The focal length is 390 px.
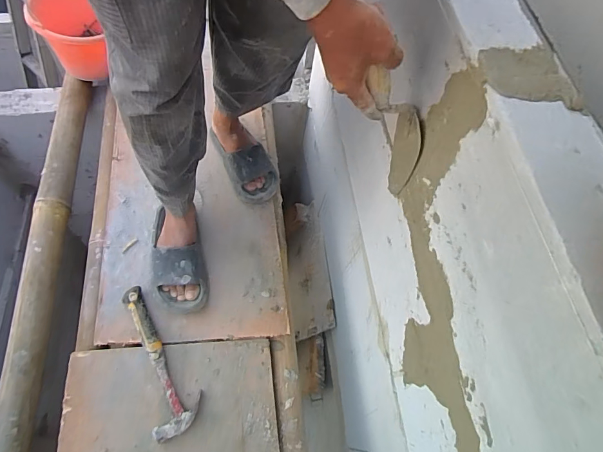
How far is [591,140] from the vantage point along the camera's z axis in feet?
1.190

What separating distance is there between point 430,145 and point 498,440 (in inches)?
12.36

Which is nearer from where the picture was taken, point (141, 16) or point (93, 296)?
point (141, 16)

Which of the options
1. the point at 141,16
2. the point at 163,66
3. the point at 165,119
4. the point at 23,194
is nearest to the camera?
the point at 141,16

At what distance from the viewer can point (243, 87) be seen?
0.726 m

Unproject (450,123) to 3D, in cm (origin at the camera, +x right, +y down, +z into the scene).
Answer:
(15.8, -11.1, 44.3)

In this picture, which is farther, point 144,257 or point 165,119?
point 144,257

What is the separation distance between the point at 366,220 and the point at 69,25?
3.033ft

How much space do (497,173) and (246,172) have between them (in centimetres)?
59.9

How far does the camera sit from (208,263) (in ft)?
2.672

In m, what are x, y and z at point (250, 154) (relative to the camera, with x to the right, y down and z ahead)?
(-0.124, -0.169, 0.898)

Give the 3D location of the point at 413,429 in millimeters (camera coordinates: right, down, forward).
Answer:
(155, 289, 572)

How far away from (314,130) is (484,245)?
2.638 feet

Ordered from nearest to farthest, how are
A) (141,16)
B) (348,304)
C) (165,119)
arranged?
(141,16), (165,119), (348,304)

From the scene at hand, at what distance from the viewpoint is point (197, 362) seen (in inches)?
28.29

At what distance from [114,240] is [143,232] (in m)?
0.062

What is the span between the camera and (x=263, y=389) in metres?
0.723

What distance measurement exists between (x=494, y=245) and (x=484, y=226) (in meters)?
0.022

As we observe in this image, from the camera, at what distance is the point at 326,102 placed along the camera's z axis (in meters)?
0.971

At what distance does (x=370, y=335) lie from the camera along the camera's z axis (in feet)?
2.434

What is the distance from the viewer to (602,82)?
1.646 ft

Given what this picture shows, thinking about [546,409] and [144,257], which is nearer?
[546,409]

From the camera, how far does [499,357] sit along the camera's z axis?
0.381m
